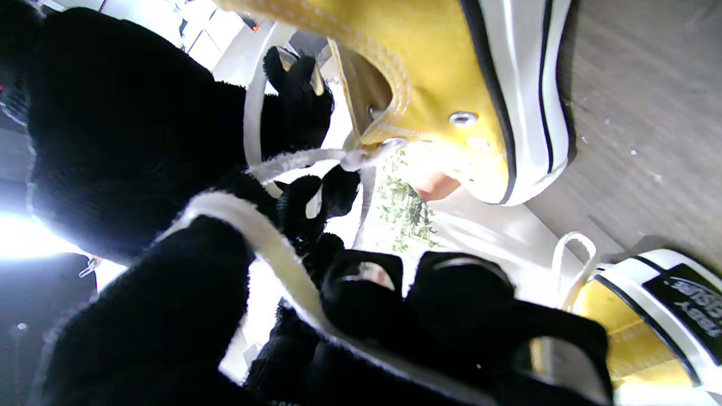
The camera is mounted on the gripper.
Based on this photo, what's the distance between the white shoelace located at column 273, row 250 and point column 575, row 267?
Going straight from the white shoelace located at column 273, row 250 to point column 575, row 267 covers 17.1 inches.
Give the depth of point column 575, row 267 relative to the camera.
Judging by eye, point column 575, row 267 is 15.5 inches from the camera.
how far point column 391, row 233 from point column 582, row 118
The 3D distance between point column 391, row 233 and point column 582, row 118 comes to 16.8 inches.
